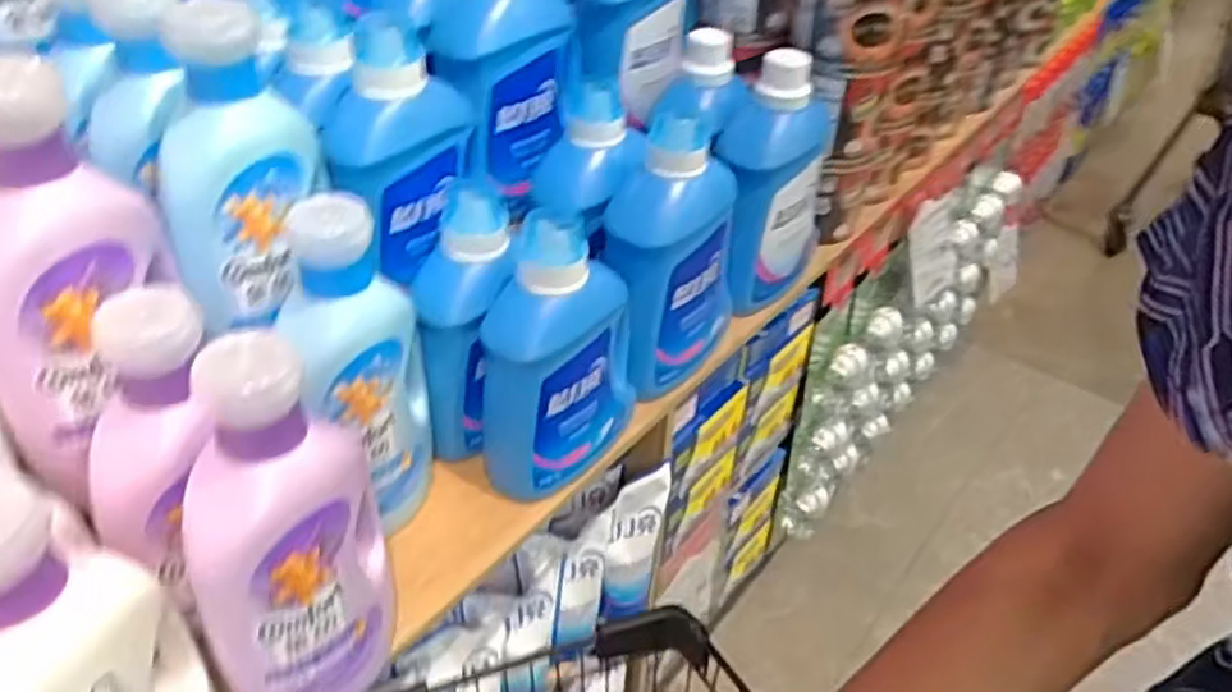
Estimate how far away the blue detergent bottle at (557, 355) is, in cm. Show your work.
Endpoints: (540, 212), (538, 499)
Physical size ≈ 26.6 cm
Apparent size = √((540 − 538)² + (499 − 212)²) = 287 px
Focal length ≈ 900 px
Depth = focal length × physical size / apparent size = 900 × 26.6 / 287 = 83.4 cm
